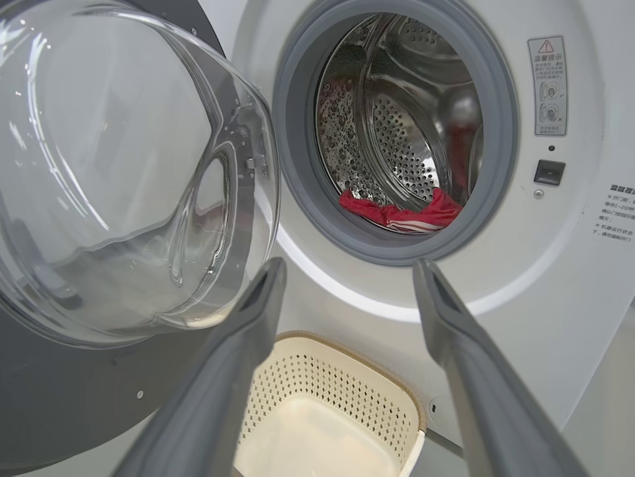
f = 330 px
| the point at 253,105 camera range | 305 mm |
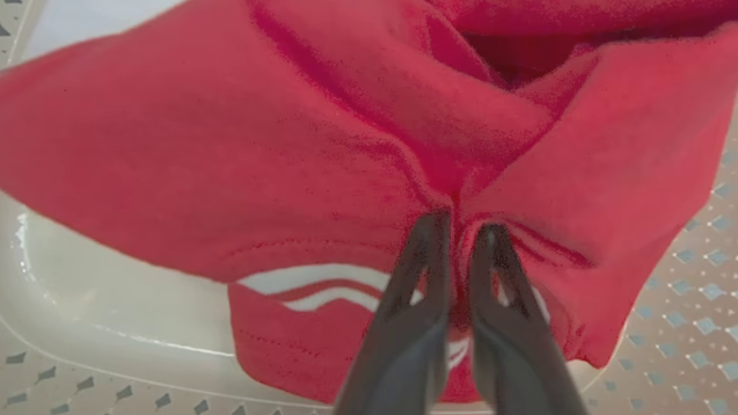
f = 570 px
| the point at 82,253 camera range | 228 mm |
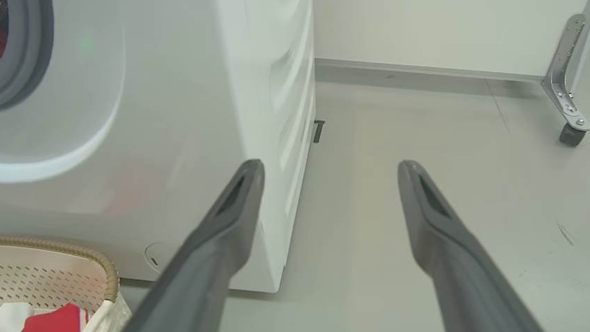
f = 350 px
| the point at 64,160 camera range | 337 mm |
